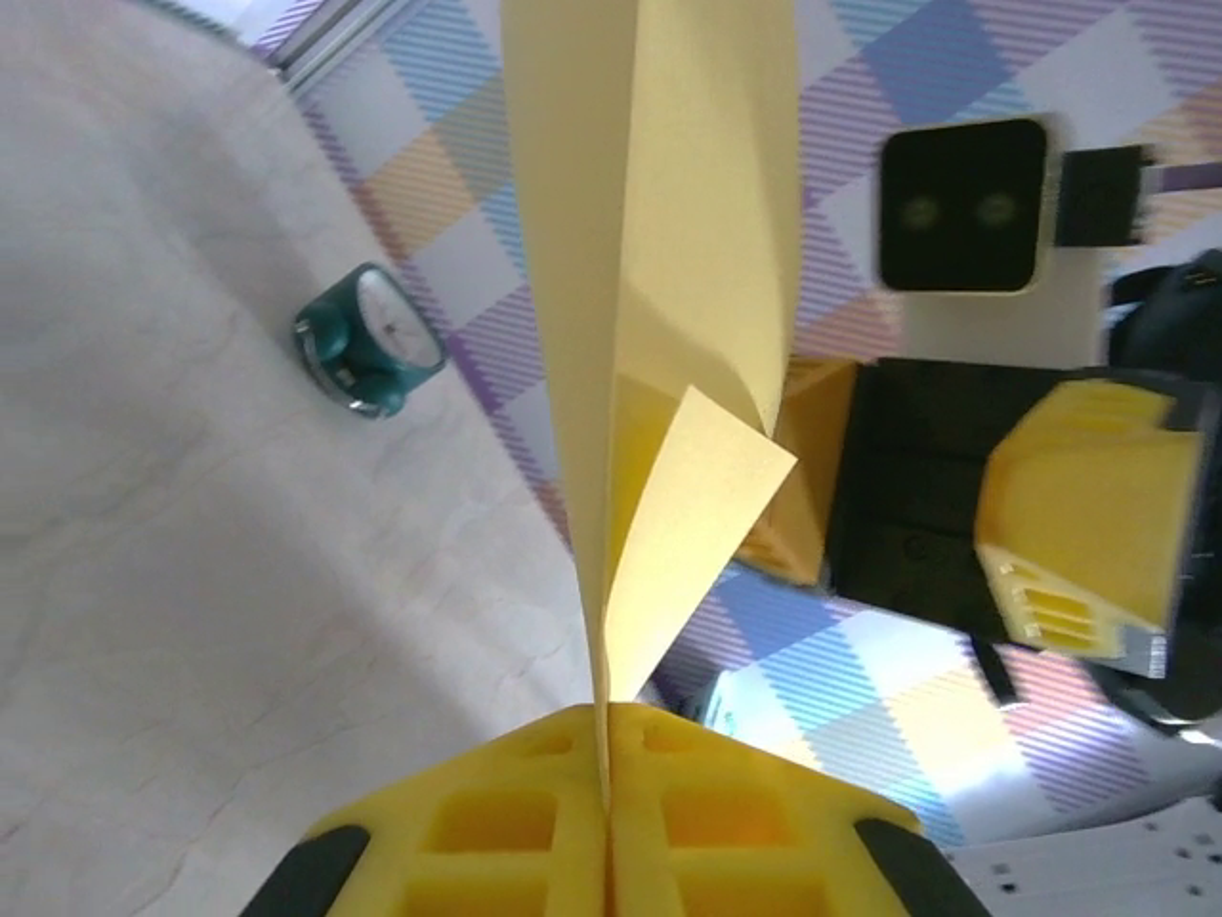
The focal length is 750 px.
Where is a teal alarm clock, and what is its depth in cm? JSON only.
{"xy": [367, 344], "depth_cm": 46.0}
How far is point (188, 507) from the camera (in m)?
0.340
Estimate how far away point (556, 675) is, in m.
0.553
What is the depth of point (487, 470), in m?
0.629
